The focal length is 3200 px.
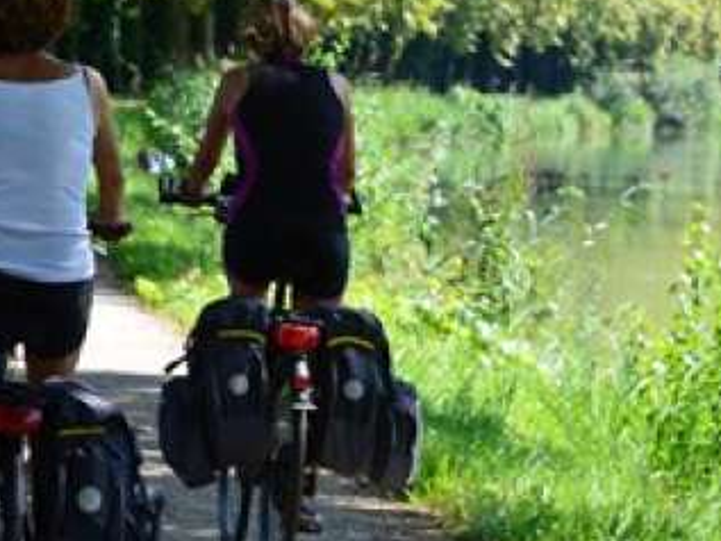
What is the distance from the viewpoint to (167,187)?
9.78m

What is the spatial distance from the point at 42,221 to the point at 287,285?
3.19 m

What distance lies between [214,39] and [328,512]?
66.7 meters

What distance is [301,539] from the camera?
1107 centimetres

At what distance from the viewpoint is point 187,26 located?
2760 inches

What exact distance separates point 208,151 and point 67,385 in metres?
2.40

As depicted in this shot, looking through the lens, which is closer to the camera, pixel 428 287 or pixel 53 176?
pixel 53 176

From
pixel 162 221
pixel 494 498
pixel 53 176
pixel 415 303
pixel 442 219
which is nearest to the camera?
pixel 53 176

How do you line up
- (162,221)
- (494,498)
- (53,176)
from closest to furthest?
(53,176)
(494,498)
(162,221)

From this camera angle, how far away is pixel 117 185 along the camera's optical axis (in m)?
8.02

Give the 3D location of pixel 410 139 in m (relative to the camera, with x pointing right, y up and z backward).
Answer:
(0.90, 2.34, -57.35)

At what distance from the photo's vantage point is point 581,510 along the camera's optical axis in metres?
11.1

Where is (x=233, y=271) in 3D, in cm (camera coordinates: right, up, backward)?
(-40, 0, -1012)

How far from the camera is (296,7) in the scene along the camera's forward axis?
32.1 feet

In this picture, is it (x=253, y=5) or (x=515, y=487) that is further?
(x=515, y=487)

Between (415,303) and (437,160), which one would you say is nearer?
(415,303)

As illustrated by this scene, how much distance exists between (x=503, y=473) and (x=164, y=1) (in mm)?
60255

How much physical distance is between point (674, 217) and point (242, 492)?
138 ft

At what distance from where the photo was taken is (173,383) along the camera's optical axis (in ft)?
32.5

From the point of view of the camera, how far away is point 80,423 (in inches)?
300

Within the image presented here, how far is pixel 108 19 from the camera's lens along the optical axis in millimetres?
67533

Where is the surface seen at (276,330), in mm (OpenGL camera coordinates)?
(-258, -185, -9831)

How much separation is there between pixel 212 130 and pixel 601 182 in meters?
56.4
